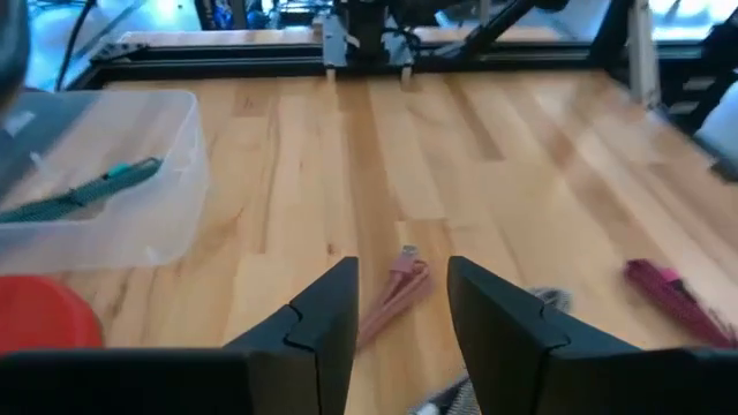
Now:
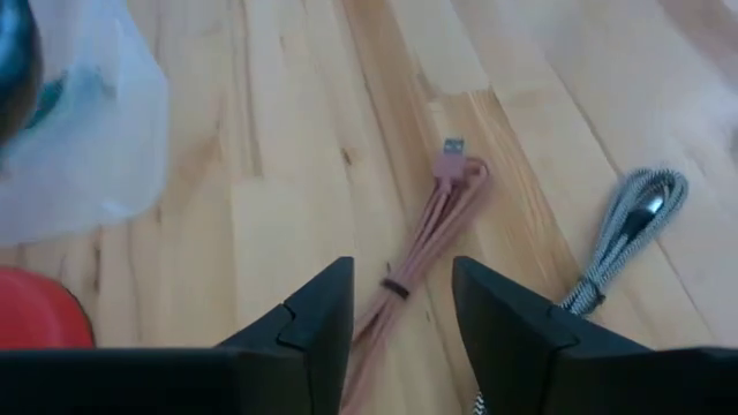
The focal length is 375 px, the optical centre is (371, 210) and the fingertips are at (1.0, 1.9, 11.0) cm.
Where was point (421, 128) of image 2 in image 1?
[388, 237]
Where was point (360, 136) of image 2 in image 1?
[342, 237]
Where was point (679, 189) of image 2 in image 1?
[565, 304]
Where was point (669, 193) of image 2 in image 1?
[555, 303]
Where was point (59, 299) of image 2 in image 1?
[87, 313]
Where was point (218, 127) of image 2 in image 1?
[241, 212]
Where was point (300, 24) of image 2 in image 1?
[315, 156]
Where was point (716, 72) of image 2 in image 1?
[605, 233]
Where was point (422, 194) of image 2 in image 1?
[380, 281]
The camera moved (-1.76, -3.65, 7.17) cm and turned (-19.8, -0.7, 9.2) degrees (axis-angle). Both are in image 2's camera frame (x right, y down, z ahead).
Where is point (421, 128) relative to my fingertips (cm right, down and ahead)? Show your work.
Same point in image 1: (388, 237)
Lens distortion: small
With the camera's turn undone = (388, 237) rotated by (19.8, 0.7, -9.2) degrees = (387, 102)
Disparity in x = 387 − 421 = -34 px
Pixels from centre = 387 − 371 = 16 px
Depth = (focal length × move right − pixels from centre × move ahead) ÷ disparity = (375 × (-1.76) − 16 × 7.17) ÷ (-34) = (-660 − 114.72) ÷ (-34) = -774.72 ÷ (-34) = 22.8 cm
Right of the camera = (x − centre x) × depth ÷ focal length = (421 − 371) × 22.8 ÷ 375 = 3.0 cm
Down from the camera = (y − centre y) × depth ÷ focal length = (128 − 210) × 22.8 ÷ 375 = -5.0 cm
From the fingertips = (right, down, depth) − fingertips = (3.0, -5.0, 22.8) − (1.0, 1.9, 11.0) = (2.0, -6.9, 11.8) cm
Between the fingers? no
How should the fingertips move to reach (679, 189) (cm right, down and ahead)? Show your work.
Same point in image 1: (565, 304)
Lens distortion: small
With the camera's turn undone = (565, 304) rotated by (19.8, 0.7, -9.2) degrees = (571, 141)
Disparity in x = 571 − 679 = -108 px
Pixels from centre = 571 − 371 = 200 px
Depth = (focal length × move right − pixels from centre × move ahead) ÷ disparity = (375 × (-1.76) − 200 × 7.17) ÷ (-108) = (-660 − 1434) ÷ (-108) = -2094 ÷ (-108) = 19.4 cm
Right of the camera ≈ 16.2 cm
Down from the camera ≈ -1.1 cm
From the fingertips = (right, down, depth) − fingertips = (16.2, -1.1, 19.4) − (1.0, 1.9, 11.0) = (15.2, -3.0, 8.4) cm
Between the fingers? no
